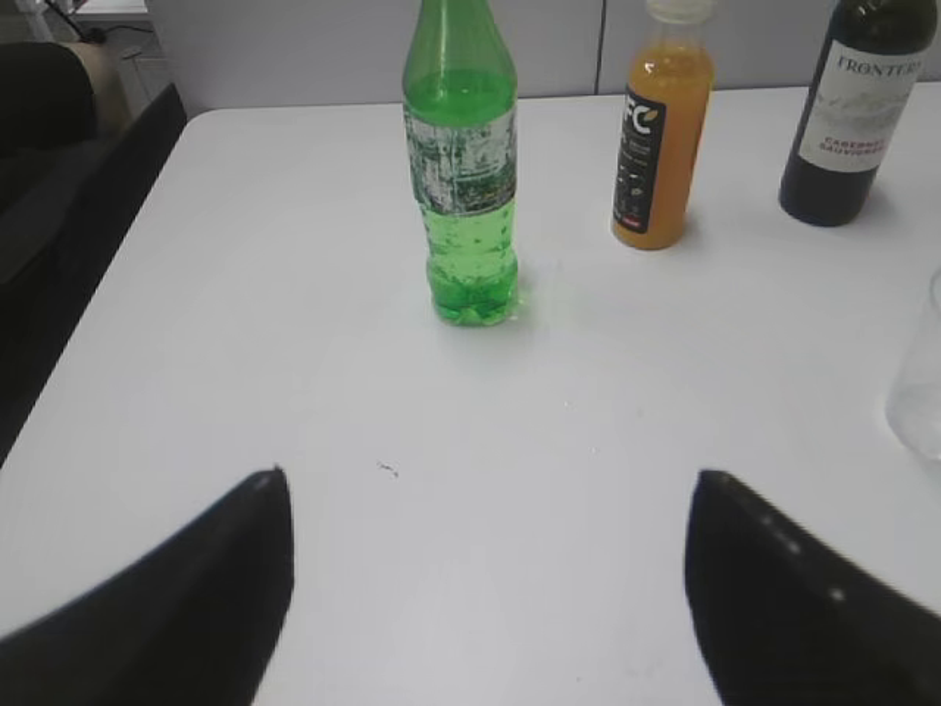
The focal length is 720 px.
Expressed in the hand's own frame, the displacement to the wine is 9 in to the right, 2 in up and 14 in forward.
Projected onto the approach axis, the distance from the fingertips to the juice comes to 14 in.
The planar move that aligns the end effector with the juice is 4 in to the right and 2 in up.
